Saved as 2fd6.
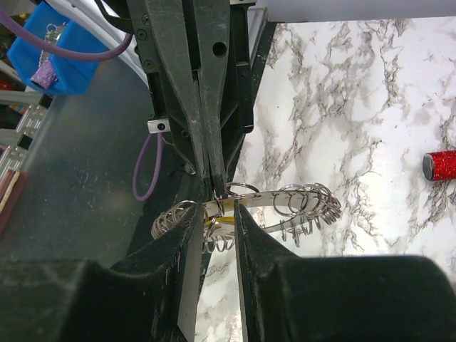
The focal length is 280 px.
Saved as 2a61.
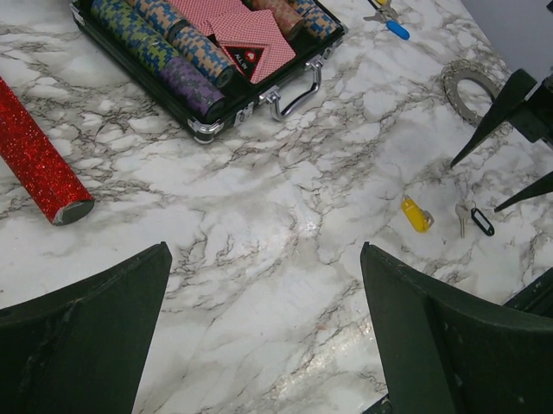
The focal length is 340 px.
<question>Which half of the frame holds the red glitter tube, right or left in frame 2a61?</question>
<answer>left</answer>
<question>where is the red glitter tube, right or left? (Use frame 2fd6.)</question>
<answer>right</answer>
